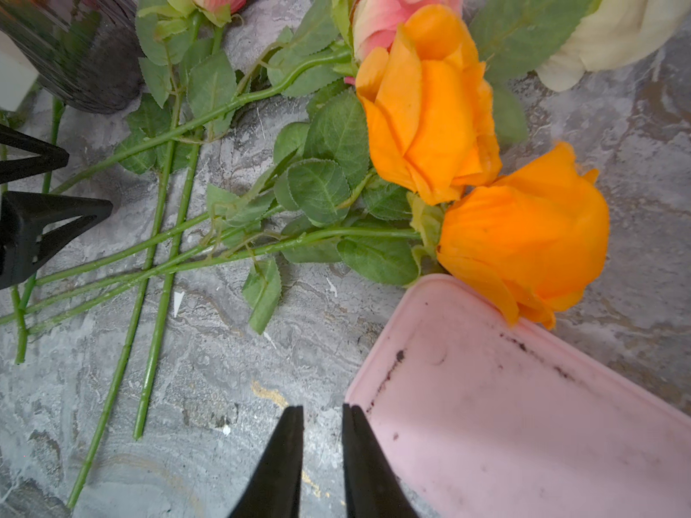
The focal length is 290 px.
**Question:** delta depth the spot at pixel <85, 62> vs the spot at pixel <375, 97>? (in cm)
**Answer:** Around 7.1 centimeters deeper.

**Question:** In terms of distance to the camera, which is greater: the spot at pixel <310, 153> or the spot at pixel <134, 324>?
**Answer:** The spot at pixel <134, 324>, by depth.

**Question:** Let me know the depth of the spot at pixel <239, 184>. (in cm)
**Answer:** Its depth is about 21.7 centimeters.

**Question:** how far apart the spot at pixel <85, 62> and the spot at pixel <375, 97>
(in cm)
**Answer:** I'd say 24.2 centimeters.

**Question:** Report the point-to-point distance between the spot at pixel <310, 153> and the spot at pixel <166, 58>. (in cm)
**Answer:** approx 15.6 centimeters

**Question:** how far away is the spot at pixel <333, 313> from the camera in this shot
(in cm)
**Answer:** Roughly 18.8 centimeters.

